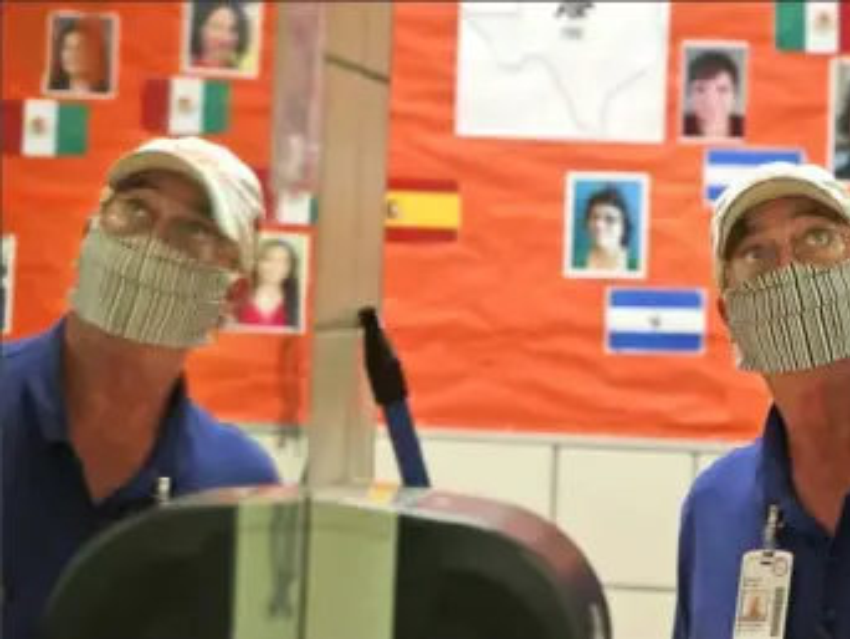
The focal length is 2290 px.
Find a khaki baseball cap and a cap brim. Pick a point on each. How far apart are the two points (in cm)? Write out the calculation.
Khaki baseball cap: at (774, 190), depth: about 242.2 cm
Cap brim: at (769, 195), depth: about 242.0 cm
Gap in the image plane: about 0.8 cm
Depth gap = 242.2 - 242.0 = 0.2 cm
Distance = sqrt(gap in the image plane^2 + depth gap^2) = sqrt(0.8^2 + 0.2^2) = 0.8 cm
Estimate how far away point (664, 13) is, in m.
3.521
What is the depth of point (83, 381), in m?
1.945
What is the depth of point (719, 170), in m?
3.512
